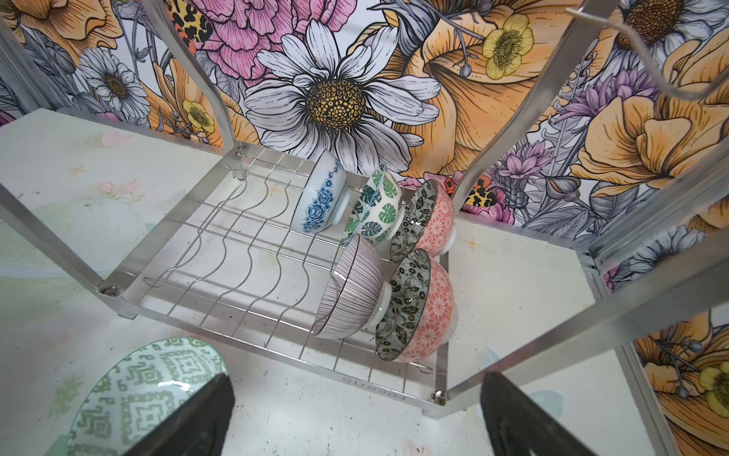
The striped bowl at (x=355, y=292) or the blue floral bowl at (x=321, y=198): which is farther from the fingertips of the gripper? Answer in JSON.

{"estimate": "blue floral bowl"}

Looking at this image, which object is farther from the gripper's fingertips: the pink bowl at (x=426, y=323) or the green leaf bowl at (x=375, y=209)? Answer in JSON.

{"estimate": "green leaf bowl"}

